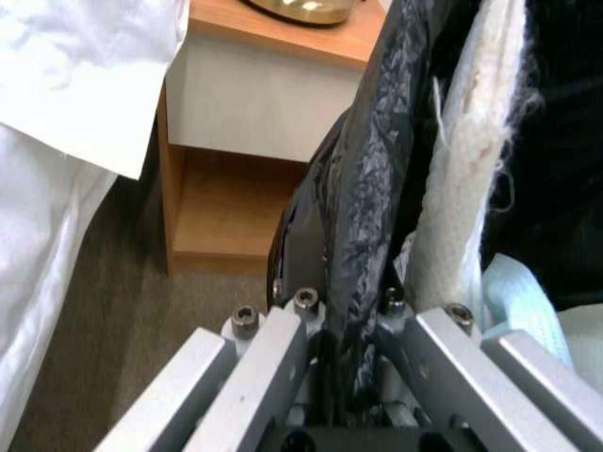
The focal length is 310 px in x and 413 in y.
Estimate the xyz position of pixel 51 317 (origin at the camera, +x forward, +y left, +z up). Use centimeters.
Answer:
(22.4, 18.4, -5.2)

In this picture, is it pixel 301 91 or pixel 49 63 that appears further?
pixel 301 91

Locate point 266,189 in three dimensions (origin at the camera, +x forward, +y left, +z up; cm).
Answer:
(79.6, 9.0, 6.5)

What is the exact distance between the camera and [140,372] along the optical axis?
0.58 meters

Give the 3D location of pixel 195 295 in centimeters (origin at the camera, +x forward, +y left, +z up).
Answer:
(68.1, 23.4, -12.0)

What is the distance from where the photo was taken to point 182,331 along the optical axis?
635mm

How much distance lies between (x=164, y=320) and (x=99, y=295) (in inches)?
5.44

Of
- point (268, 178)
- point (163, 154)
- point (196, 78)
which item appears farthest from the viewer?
point (268, 178)

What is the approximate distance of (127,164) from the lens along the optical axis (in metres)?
0.22

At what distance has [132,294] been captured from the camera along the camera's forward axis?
2.122 ft

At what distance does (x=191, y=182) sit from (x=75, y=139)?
0.56m

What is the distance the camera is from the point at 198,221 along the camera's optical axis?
695mm

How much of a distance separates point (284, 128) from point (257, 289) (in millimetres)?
335

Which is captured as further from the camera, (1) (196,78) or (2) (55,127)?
(1) (196,78)

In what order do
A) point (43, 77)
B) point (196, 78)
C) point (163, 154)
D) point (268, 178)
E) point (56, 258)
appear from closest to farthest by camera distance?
point (43, 77), point (56, 258), point (196, 78), point (163, 154), point (268, 178)

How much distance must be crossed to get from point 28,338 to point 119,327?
45.0cm

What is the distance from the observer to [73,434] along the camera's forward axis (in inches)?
19.81

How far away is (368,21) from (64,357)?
0.71 meters

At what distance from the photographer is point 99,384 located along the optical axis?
549 millimetres

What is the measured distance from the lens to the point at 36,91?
0.18 metres

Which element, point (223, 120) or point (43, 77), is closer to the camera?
point (43, 77)

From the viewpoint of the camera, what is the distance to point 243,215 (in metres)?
0.74

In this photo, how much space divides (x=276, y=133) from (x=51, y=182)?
1.098ft
